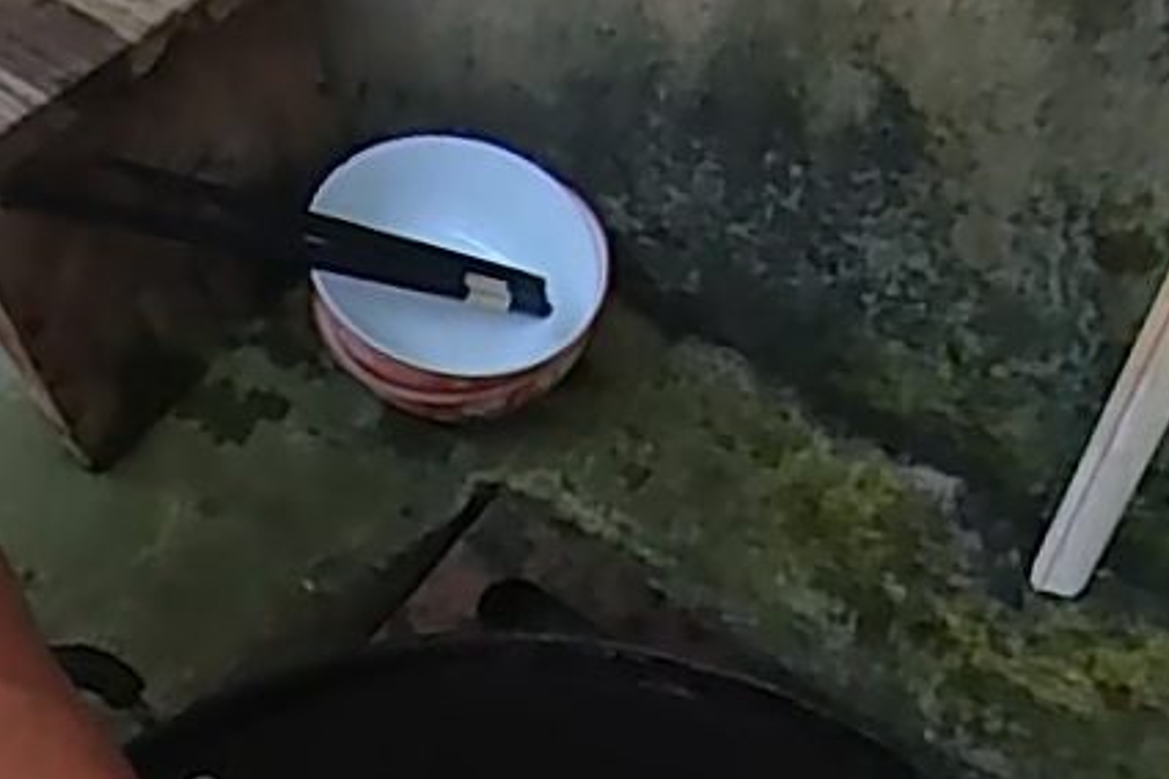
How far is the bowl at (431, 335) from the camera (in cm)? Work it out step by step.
Edge pixels: (309, 278), (610, 278)
Actual span ≈ 13.3 cm
Span in the image = 610 - 309 = 301 px
Focal length ≈ 1540 px
Depth = focal length · actual span / span in the image = 1540 · 13.3 / 301 = 68.0 cm
